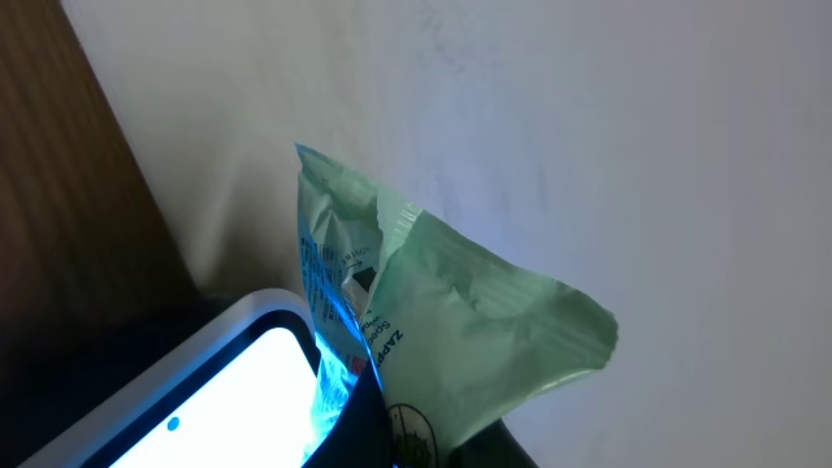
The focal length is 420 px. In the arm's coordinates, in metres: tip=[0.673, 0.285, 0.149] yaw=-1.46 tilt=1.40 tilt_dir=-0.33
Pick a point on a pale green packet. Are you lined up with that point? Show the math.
Pale green packet: pixel (484, 333)
Going straight down, the gripper lands at: (156, 417)
Error right in the picture ≈ -0.018 m (measured in the arm's xy plane; from this camera angle, the point appears right of the landing spot)
Error up in the picture ≈ 0.001 m
Picture right, in the arm's axes = (cos(yaw), sin(yaw)) = (cos(-1.46), sin(-1.46)) = (0.111, -0.994)
Picture up, in the arm's axes = (-sin(yaw), cos(yaw)) = (0.994, 0.111)
Move = error right × picture right + error up × picture up = -0.018 × (0.111, -0.994) + 0.001 × (0.994, 0.111) = (-0.001, 0.018) m
Target = tip + move = (0.673, 0.285) + (-0.001, 0.018) = (0.672, 0.303) m
Length of the move = √((-0.001)² + 0.018²) = 0.018 m
Lined up (within 0.02 m)? 0.018 < 0.02, so yes
